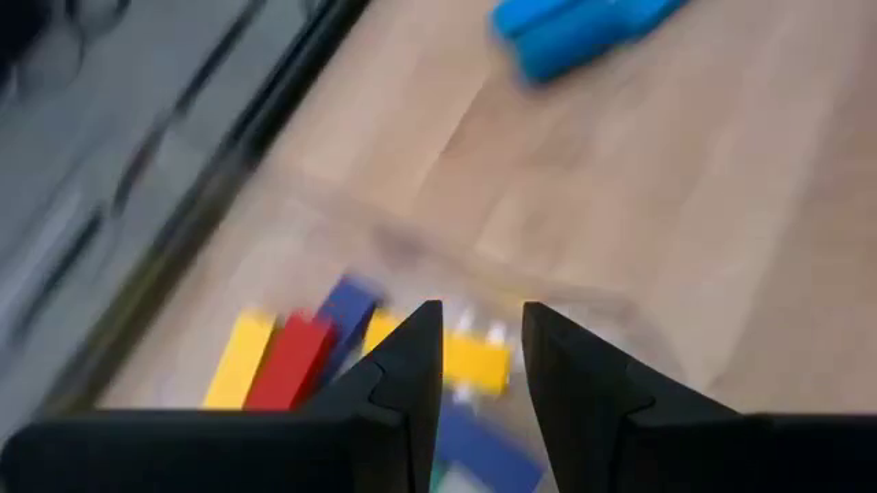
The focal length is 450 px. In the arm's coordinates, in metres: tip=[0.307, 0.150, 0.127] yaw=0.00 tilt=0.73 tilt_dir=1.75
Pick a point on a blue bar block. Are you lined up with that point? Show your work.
Blue bar block: at (473, 445)
Where the gripper would land if lowered straight down: (501, 373)
Error right in the picture ≈ -0.015 m
Error up in the picture ≈ -0.033 m
Picture right, in the arm's axes = (cos(yaw), sin(yaw)) = (cos(0.00), sin(0.00)) = (1.000, 0.000)
Picture up, in the arm's axes = (-sin(yaw), cos(yaw)) = (0.000, 1.000)
Move = error right * picture right + error up * picture up = -0.015 * (1.000, 0.000) + (-0.033) * (0.000, 1.000) = (-0.015, -0.033) m
New position = tip + move = (0.307, 0.150) + (-0.015, -0.033) = (0.292, 0.117) m
Distance to move = sqrt((-0.015)^2 + (-0.033)^2) = 0.036 m
Lined up (within 0.02 m)? 0.036 >= 0.02, so no
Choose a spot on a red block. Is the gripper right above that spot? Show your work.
Red block: at (303, 343)
Where the gripper would land if lowered straight down: (501, 373)
Error right in the picture ≈ -0.098 m
Error up in the picture ≈ 0.015 m
Picture right, in the arm's axes = (cos(yaw), sin(yaw)) = (cos(0.00), sin(0.00)) = (1.000, 0.000)
Picture up, in the arm's axes = (-sin(yaw), cos(yaw)) = (0.000, 1.000)
Move = error right * picture right + error up * picture up = -0.098 * (1.000, 0.000) + 0.015 * (0.000, 1.000) = (-0.098, 0.015) m
New position = tip + move = (0.307, 0.150) + (-0.098, 0.015) = (0.209, 0.165) m
Distance to move = sqrt((-0.098)^2 + 0.015^2) = 0.099 m
Lined up (within 0.02 m)? 0.099 >= 0.02, so no
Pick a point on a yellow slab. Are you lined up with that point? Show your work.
Yellow slab: at (254, 326)
Where the gripper would land if lowered straight down: (501, 373)
Error right in the picture ≈ -0.136 m
Error up in the picture ≈ 0.027 m
Picture right, in the arm's axes = (cos(yaw), sin(yaw)) = (cos(0.00), sin(0.00)) = (1.000, 0.000)
Picture up, in the arm's axes = (-sin(yaw), cos(yaw)) = (0.000, 1.000)
Move = error right * picture right + error up * picture up = -0.136 * (1.000, 0.000) + 0.027 * (0.000, 1.000) = (-0.136, 0.027) m
New position = tip + move = (0.307, 0.150) + (-0.136, 0.027) = (0.171, 0.177) m
Distance to move = sqrt((-0.136)^2 + 0.027^2) = 0.139 m
Lined up (within 0.02 m)? 0.139 >= 0.02, so no
